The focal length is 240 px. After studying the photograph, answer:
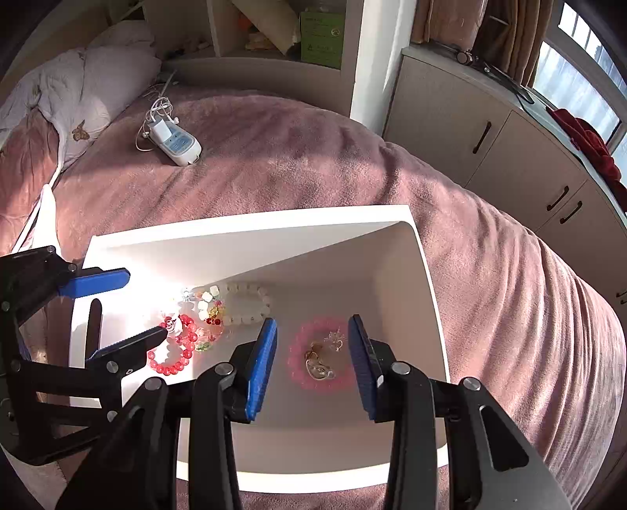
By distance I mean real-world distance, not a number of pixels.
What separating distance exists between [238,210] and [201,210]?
54 millimetres

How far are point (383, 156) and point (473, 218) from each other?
0.534ft

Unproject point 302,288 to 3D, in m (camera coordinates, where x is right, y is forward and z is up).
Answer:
(-0.011, 0.242, -0.028)

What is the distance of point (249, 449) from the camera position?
0.557 ft

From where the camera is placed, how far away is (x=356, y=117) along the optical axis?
0.460 m

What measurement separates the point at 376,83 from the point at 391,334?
0.556 metres

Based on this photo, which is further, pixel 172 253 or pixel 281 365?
pixel 281 365

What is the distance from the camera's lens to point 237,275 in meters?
0.226

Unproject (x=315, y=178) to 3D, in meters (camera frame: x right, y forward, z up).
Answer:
(0.003, 0.298, 0.106)

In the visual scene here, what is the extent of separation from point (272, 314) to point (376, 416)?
0.179 meters

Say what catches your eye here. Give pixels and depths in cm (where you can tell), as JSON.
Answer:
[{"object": "bed", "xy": [314, 157], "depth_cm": 31.5}, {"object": "pink bracelet", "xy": [298, 365]}, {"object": "white box", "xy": [251, 232], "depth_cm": 16.4}]

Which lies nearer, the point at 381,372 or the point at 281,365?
the point at 381,372

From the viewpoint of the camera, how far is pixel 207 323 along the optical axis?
0.222 metres

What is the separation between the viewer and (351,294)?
237 mm

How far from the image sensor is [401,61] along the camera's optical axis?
50.3 centimetres

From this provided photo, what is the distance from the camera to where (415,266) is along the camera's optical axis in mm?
159

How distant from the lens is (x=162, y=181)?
31.9 cm

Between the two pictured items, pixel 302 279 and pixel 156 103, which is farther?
pixel 156 103
